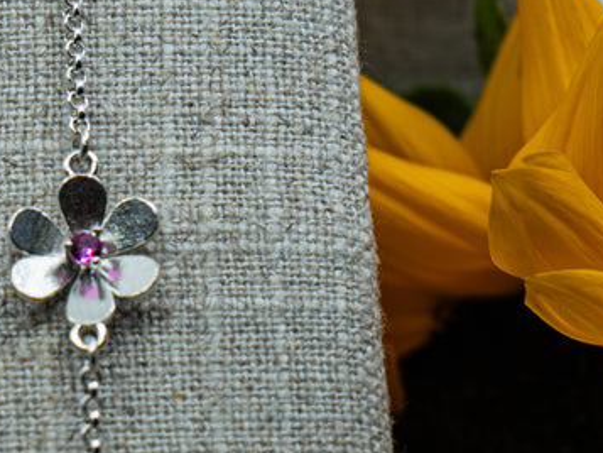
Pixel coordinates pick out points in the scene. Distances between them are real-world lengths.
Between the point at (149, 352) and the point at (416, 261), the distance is 1 inch.
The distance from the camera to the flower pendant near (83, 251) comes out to 6 inches.
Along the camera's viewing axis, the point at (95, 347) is 6 inches out.
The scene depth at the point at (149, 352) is 6 inches.
